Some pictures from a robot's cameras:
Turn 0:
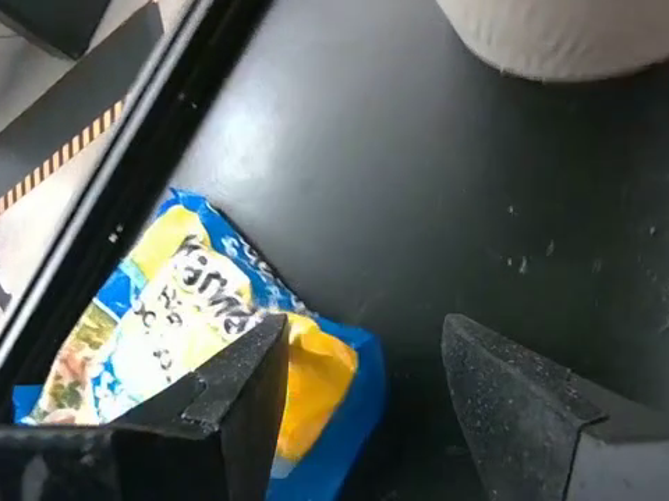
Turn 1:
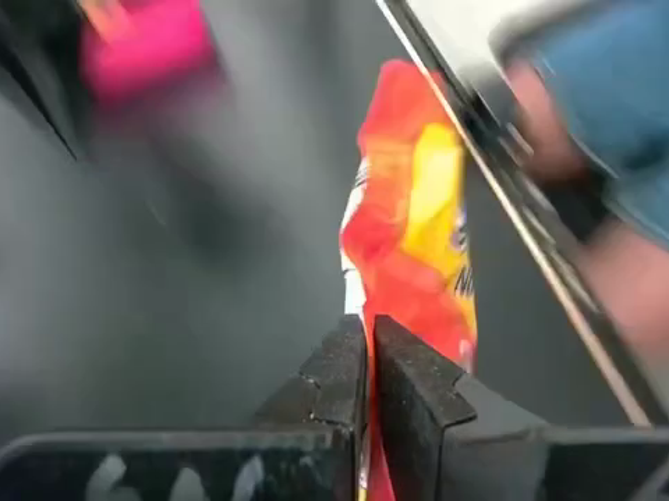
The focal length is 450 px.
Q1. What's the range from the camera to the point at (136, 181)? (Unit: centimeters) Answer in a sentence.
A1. It's 42.7 cm away.

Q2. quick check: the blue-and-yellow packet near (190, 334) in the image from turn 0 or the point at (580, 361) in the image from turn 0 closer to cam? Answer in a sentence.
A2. Pretty sure it's the point at (580, 361) in the image from turn 0.

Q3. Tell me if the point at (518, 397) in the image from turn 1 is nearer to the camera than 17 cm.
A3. No

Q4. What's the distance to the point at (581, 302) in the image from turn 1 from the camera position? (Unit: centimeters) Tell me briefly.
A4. Estimated at 35.1 cm.

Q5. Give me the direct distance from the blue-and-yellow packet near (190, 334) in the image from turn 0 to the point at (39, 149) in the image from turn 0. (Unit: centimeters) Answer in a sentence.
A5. The distance is about 229.4 cm.

